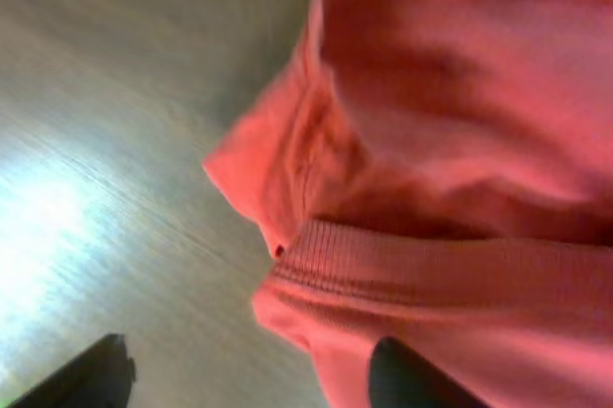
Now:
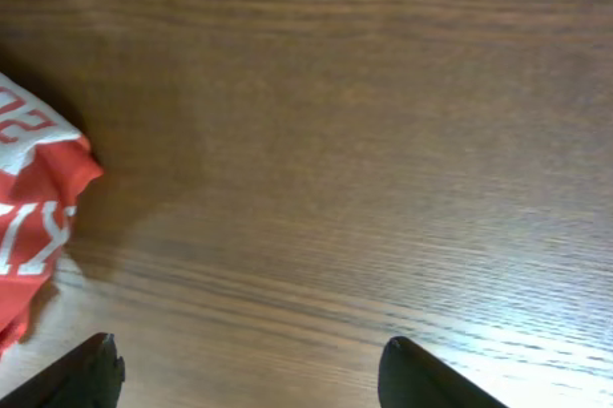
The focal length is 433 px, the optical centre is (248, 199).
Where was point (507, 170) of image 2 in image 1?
out of view
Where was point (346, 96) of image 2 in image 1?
out of view
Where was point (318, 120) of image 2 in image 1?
out of view
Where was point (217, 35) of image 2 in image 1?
out of view
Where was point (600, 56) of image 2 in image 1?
out of view
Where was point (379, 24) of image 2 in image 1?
out of view
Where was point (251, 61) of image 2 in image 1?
out of view
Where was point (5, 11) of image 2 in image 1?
out of view
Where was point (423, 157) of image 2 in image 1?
out of view
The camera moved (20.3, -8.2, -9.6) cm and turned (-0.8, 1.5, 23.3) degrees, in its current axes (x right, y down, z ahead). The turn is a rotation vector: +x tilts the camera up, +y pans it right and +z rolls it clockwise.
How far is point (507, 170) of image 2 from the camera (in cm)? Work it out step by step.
In image 1: out of view, so can't triangulate
Estimated depth ~ 20.6 cm
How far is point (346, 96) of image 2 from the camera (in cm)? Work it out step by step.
In image 1: out of view, so can't triangulate
Estimated depth ~ 21.4 cm
